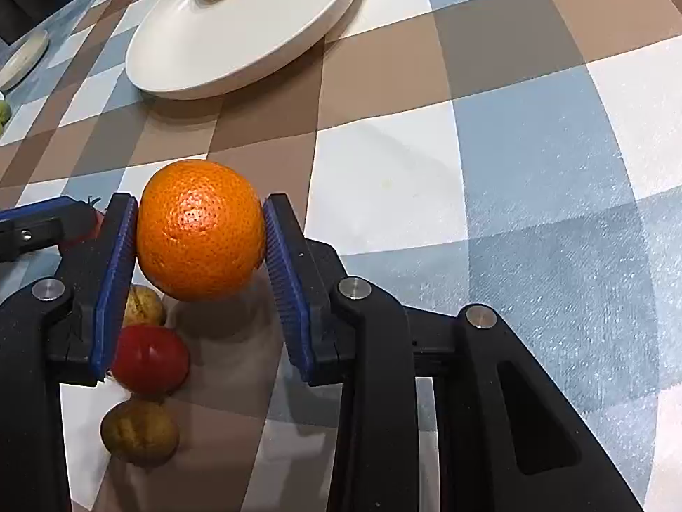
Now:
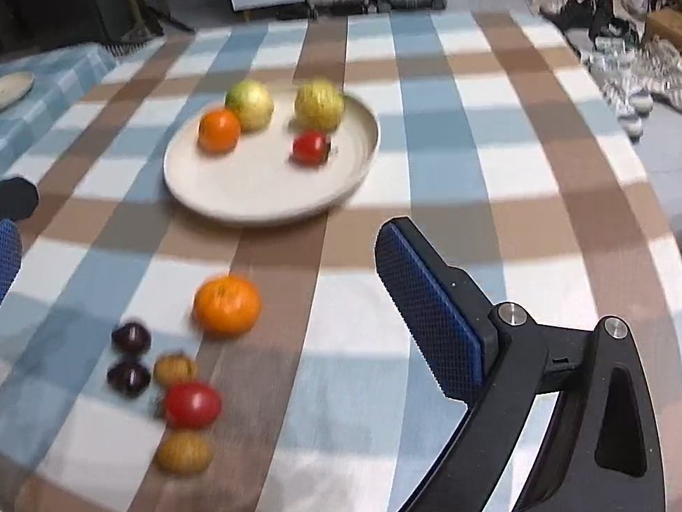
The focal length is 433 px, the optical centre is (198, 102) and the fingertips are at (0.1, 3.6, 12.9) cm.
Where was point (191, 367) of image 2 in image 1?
[145, 309]
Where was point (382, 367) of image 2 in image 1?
[429, 253]
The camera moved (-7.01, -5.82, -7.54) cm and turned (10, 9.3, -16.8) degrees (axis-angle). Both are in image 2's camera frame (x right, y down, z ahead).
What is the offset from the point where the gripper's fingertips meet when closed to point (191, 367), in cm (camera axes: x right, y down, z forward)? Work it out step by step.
In image 1: (145, 309)
Lens distortion: large, but it has little effect on this depth
Corrected for the turn = (145, 309) rotated by (-10, -9.3, 16.8) degrees = (-18, 383)
Shift in x = -18 - 191 = -209 px
Pixels from centre = -18 - 198 = -216 px
Depth = (focal length * move right - pixels from centre * move ahead) / shift = (433 * (-7.01) - (-216) * (-7.54)) / (-209) = (-3035.33 - 1628.64) / (-209) = -4663.97 / (-209) = 22.3 cm
Right of the camera ~ -0.4 cm
Down from the camera ~ 15.8 cm
Offset = (right, down, depth) - fingertips = (-0.4, 15.8, 22.3) - (0.1, 3.6, 12.9) = (-0.5, 12.2, 9.4) cm
Between the fingers? no
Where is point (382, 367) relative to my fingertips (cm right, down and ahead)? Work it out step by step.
In image 1: (429, 253)
Lens distortion: too large to triangulate
Depth by eye ~ 19.8 cm
Right of the camera ~ 10.6 cm
Down from the camera ~ 15.3 cm
Offset = (right, down, depth) - fingertips = (10.6, 15.3, 19.8) - (0.1, 3.6, 12.9) = (10.5, 11.7, 6.9) cm
Between the fingers? no
